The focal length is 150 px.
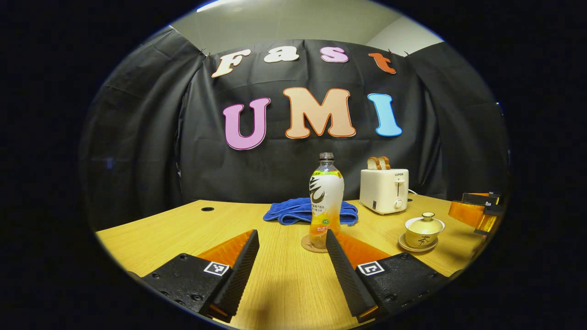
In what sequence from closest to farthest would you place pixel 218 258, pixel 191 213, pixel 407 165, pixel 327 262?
1. pixel 218 258
2. pixel 327 262
3. pixel 191 213
4. pixel 407 165

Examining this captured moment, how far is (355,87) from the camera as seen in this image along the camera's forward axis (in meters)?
0.667

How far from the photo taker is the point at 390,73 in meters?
0.613

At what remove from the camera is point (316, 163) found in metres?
0.705

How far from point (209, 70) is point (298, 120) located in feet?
2.732

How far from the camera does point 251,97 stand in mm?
725

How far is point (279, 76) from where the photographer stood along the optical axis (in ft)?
2.314

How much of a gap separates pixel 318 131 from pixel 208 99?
712mm

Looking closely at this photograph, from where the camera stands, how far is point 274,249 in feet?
0.868

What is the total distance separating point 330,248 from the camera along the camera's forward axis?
12.2 cm

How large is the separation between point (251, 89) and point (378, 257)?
939mm

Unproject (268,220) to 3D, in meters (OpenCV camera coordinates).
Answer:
(-0.081, 0.194, 0.445)

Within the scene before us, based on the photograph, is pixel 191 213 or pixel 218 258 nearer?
pixel 218 258

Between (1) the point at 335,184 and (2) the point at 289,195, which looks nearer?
(1) the point at 335,184

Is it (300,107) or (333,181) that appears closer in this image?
(333,181)

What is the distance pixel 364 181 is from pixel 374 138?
1.018 feet

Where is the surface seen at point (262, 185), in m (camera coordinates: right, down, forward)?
(-0.157, 0.103, 0.728)

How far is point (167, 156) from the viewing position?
0.554 meters

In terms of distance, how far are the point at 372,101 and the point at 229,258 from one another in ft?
2.950

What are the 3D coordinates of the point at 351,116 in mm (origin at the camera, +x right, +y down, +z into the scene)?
(299, -304, 681)

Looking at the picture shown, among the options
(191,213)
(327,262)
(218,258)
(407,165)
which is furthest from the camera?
(407,165)

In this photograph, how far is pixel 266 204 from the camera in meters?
0.667

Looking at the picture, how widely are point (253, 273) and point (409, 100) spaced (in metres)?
1.106
